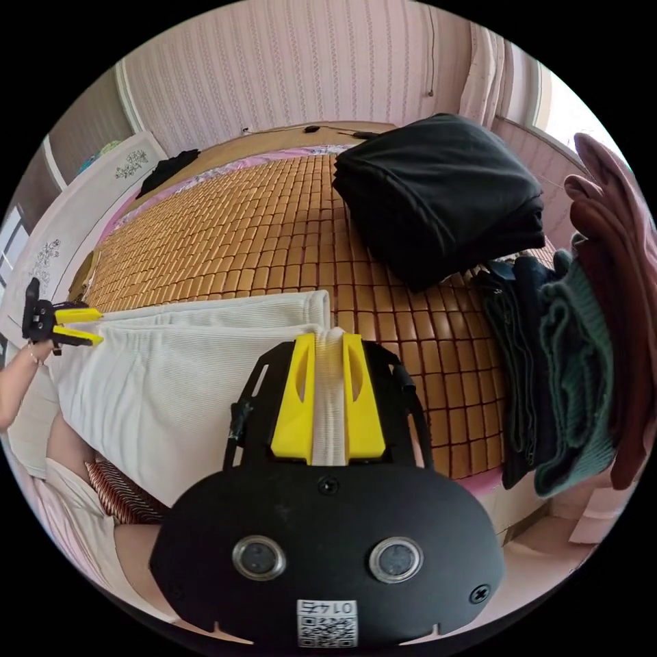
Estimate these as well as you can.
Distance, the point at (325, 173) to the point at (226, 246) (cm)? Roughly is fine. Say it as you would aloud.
thirty-four centimetres
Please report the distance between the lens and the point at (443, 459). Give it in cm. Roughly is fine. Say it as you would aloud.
sixteen centimetres
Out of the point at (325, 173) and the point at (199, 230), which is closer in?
the point at (199, 230)
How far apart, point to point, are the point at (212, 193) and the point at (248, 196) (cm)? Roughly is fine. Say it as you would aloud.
nineteen centimetres
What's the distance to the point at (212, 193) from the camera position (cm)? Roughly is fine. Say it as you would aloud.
forty-four centimetres
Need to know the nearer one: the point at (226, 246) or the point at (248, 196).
the point at (226, 246)
